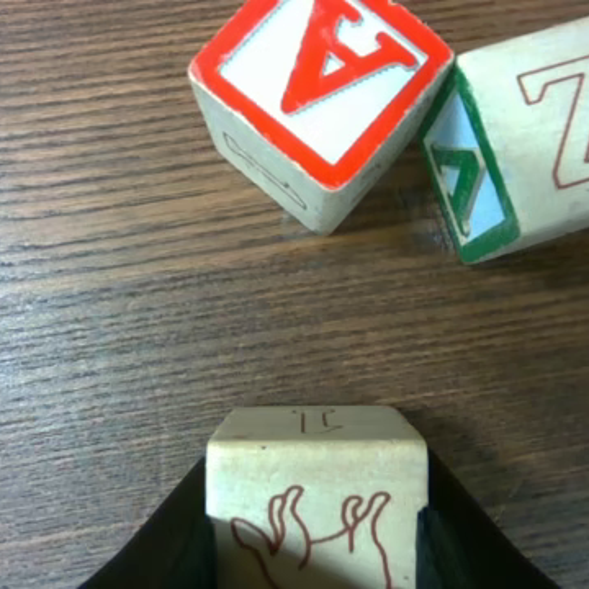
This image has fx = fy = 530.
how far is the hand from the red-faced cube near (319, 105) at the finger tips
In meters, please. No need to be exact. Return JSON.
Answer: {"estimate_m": 0.06}
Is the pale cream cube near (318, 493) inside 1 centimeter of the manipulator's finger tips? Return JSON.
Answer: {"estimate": false}
